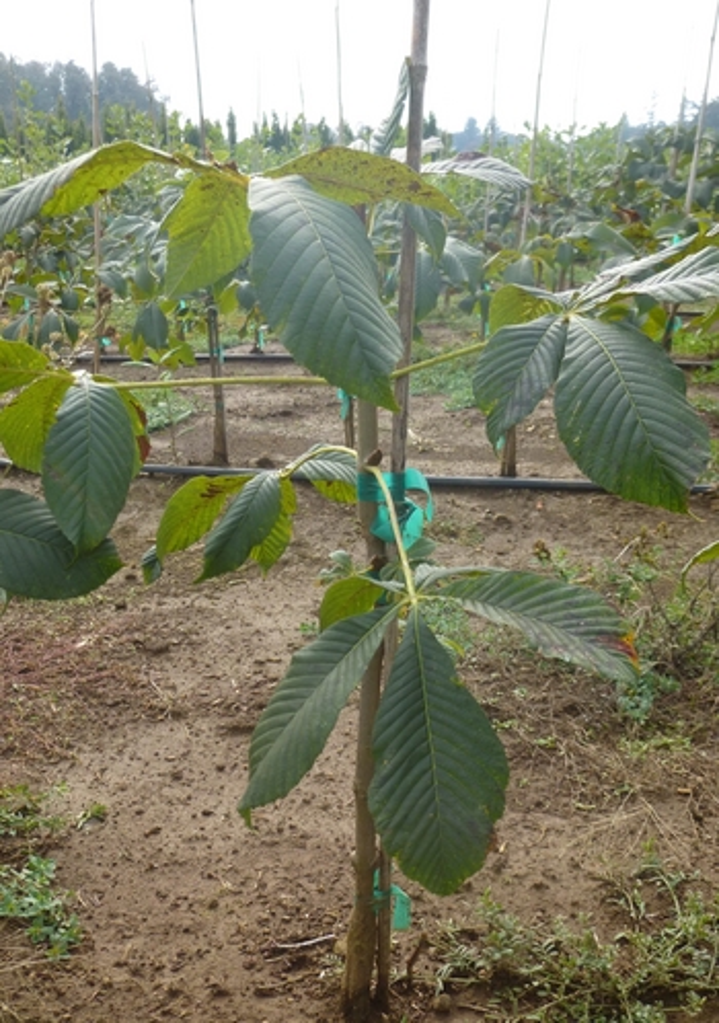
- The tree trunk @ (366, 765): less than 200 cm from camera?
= Yes
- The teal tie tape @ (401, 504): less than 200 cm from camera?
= Yes
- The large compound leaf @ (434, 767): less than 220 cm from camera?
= Yes
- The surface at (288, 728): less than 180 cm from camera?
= Yes
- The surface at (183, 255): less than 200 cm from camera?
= Yes
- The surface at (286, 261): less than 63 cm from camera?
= No
